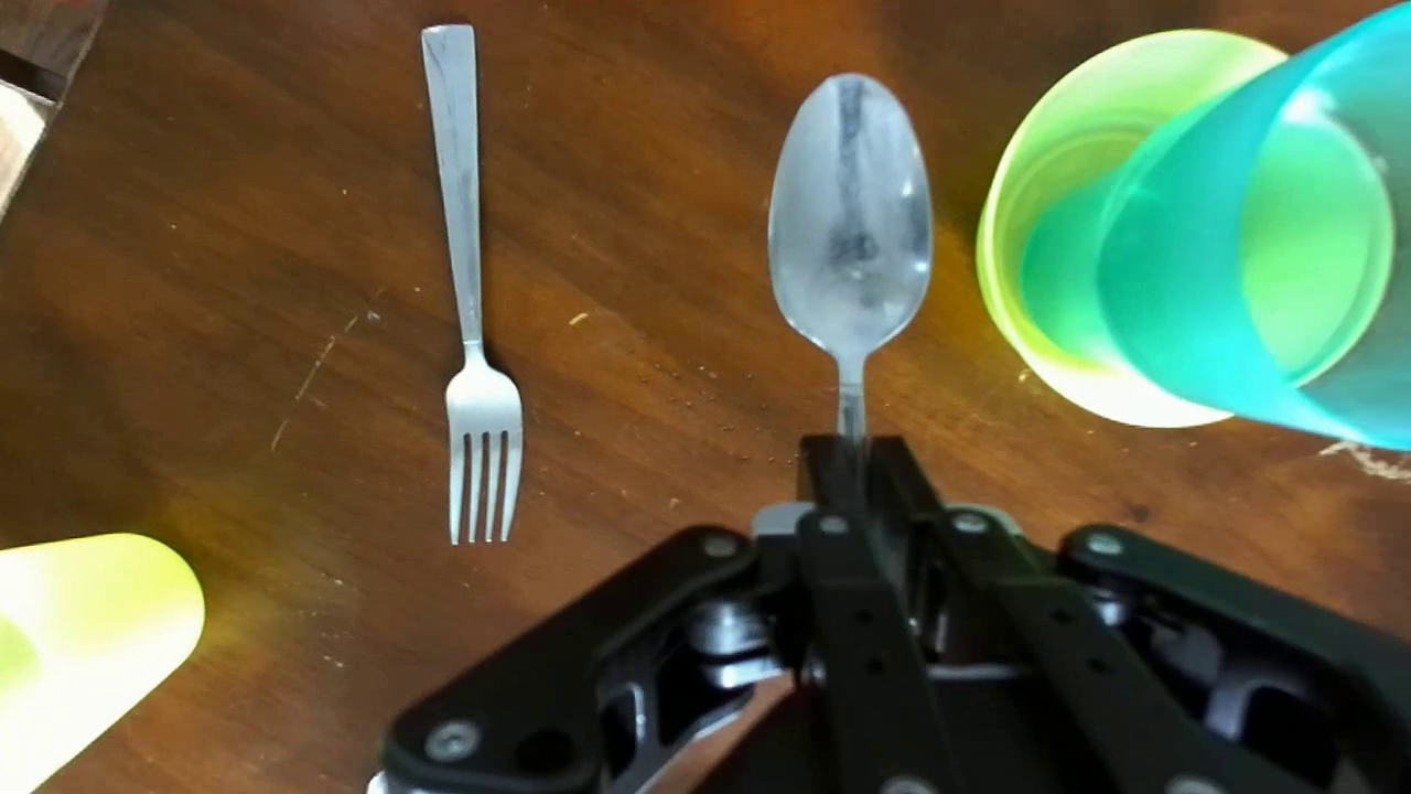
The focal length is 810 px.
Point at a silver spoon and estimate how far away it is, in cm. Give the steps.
Pixel: (850, 221)
Endpoints: (850, 74), (850, 439)
Size in the image = 439 − 74 = 365 px
Physical size ≈ 7.6 cm
Depth = focal length × physical size / size in the image = 810 × 7.6 / 365 = 16.9 cm
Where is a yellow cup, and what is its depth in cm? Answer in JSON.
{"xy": [99, 630], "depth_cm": 25.5}
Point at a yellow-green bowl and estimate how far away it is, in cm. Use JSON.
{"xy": [1137, 403], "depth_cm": 25.0}
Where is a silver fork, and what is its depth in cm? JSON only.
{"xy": [469, 276], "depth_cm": 29.5}
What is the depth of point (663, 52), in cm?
29.1
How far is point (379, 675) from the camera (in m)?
0.31
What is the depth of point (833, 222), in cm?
16.7
